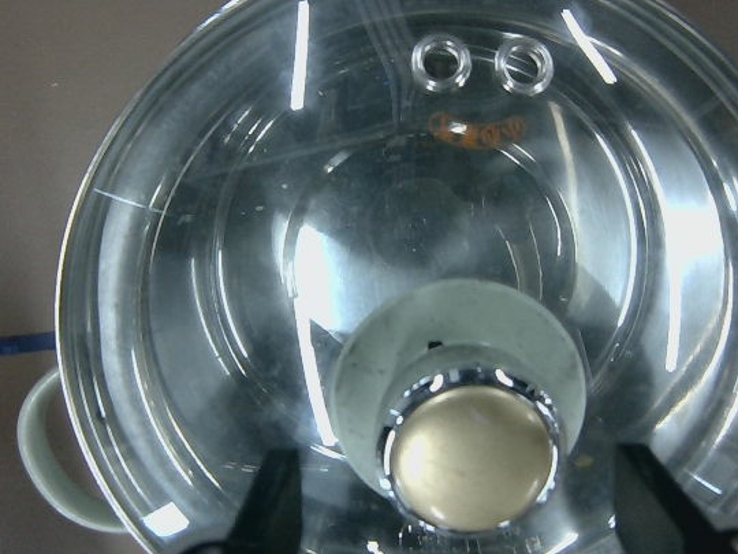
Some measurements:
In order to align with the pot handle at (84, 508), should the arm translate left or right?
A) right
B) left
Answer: B
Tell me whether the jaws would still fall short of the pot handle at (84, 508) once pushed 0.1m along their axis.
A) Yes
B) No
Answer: B
